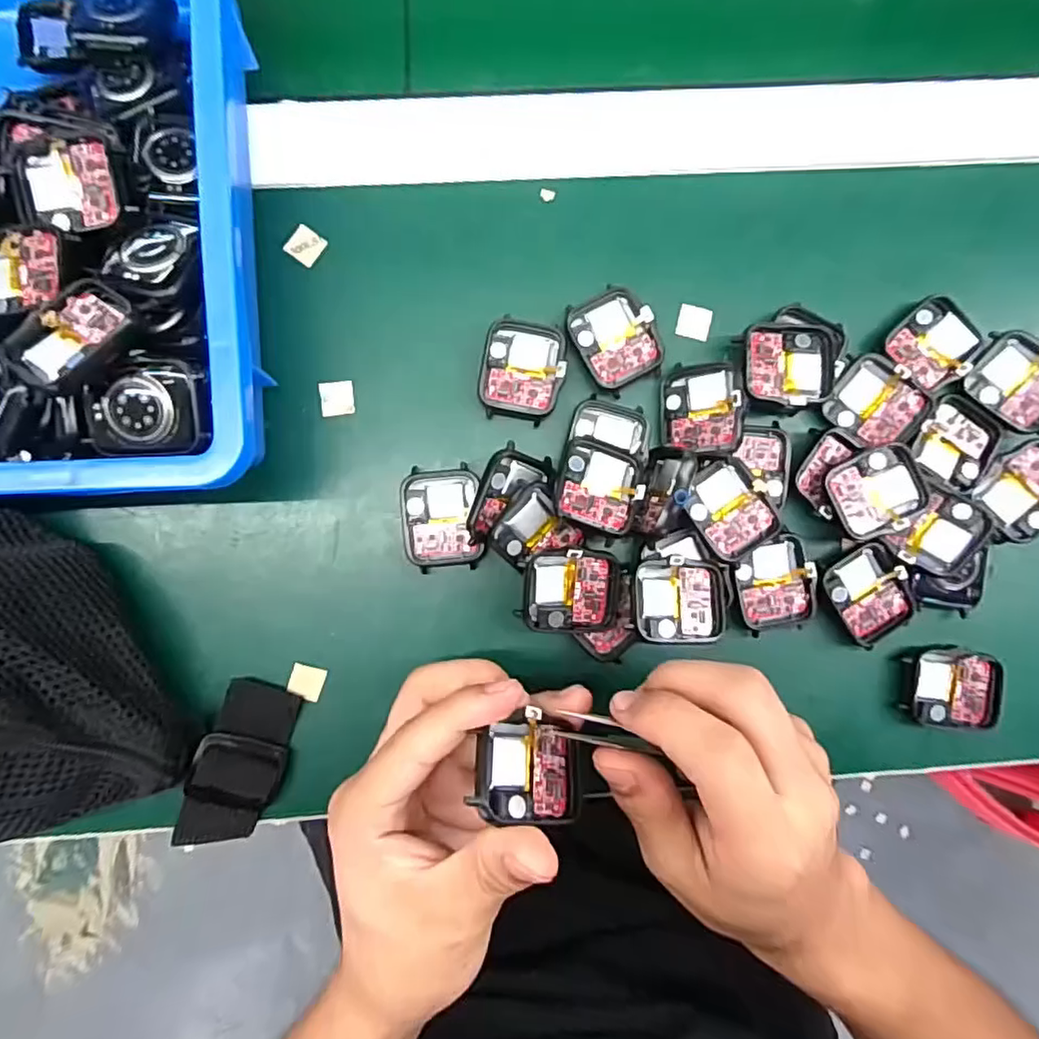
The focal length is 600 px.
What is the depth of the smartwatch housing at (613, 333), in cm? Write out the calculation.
Opposite edges: (595, 297), (638, 379)
Real size: about 4.4 cm
Apparent size = sqrt((638 - 595)^2 + (379 - 297)^2) = 93 px
Distance from the camera = focal length * real size / apparent size = 600 * 4.4 / 93 = 28.4 cm
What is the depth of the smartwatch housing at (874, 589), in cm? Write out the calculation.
Opposite edges: (843, 555), (895, 630)
Real size: about 4.3 cm
Apparent size = sqrt((895 - 843)^2 + (630 - 555)^2) = 91 px
Distance from the camera = focal length * real size / apparent size = 600 * 4.3 / 91 = 28.4 cm
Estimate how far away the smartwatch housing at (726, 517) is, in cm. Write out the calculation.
Opposite edges: (701, 470), (753, 548)
Real size: about 4.3 cm
Apparent size = sqrt((753 - 701)^2 + (548 - 470)^2) = 94 px
Distance from the camera = focal length * real size / apparent size = 600 * 4.3 / 94 = 27.4 cm
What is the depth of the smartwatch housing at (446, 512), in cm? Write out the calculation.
Opposite edges: (441, 469), (441, 566)
Real size: about 4.6 cm
Apparent size = 566 - 469 = 97 px
Distance from the camera = focal length * real size / apparent size = 600 * 4.6 / 97 = 28.5 cm
